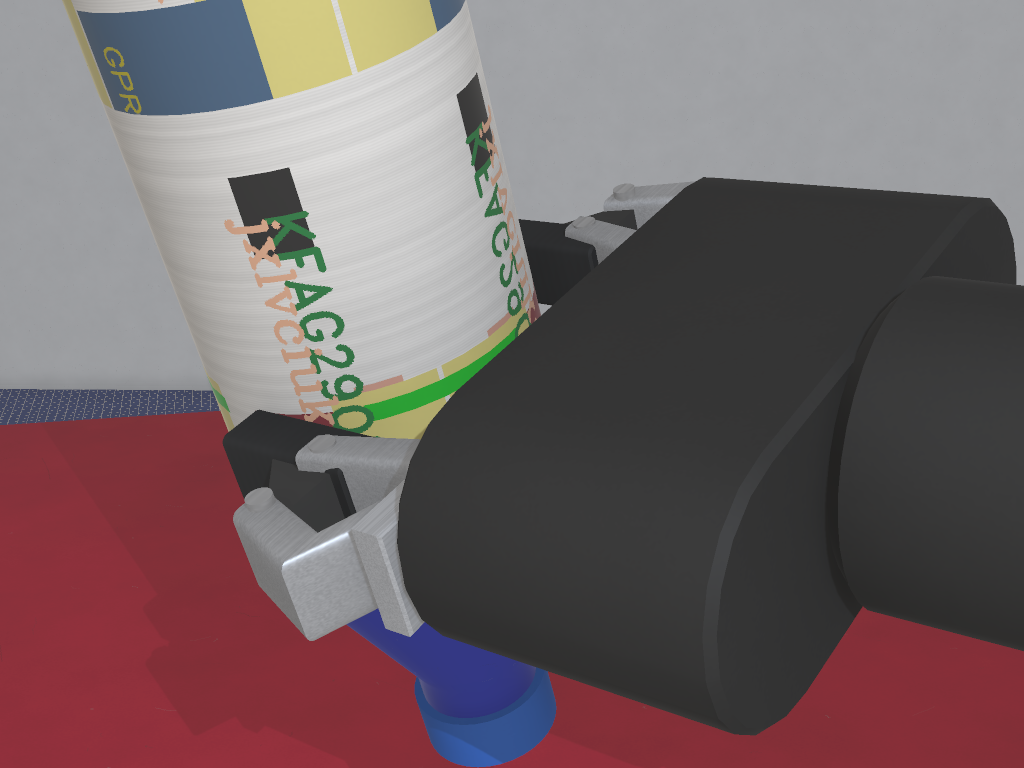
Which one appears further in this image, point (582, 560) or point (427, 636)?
point (427, 636)

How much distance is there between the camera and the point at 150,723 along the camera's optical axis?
1.653 ft

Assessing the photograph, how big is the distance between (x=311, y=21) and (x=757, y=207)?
0.265 feet

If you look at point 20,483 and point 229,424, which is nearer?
point 229,424

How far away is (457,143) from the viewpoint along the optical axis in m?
0.231

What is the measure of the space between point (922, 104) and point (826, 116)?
0.666 feet

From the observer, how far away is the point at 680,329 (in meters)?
0.208

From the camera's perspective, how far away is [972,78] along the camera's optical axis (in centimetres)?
296.1

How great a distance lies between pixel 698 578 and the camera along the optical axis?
0.565ft

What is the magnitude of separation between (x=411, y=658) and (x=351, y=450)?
77 millimetres

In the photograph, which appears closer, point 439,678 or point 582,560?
point 582,560

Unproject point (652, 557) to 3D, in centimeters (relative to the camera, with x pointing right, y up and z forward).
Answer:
(1.8, -2.2, 17.7)

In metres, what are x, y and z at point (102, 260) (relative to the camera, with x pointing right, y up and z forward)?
(-0.906, 0.273, 3.108)

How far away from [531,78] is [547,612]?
2.865 meters

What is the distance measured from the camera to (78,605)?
0.590m

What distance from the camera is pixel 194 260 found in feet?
0.765

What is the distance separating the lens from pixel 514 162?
3028 mm
